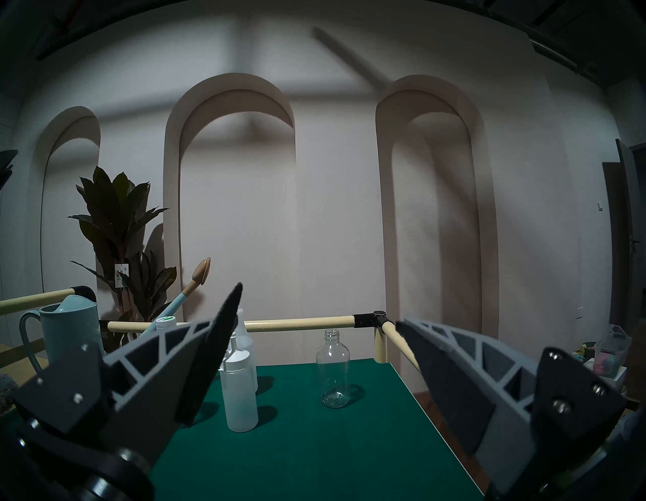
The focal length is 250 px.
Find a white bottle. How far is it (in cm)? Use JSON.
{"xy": [238, 392], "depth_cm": 36.0}
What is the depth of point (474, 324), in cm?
168.4
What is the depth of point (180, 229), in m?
1.568
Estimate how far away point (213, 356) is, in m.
0.089
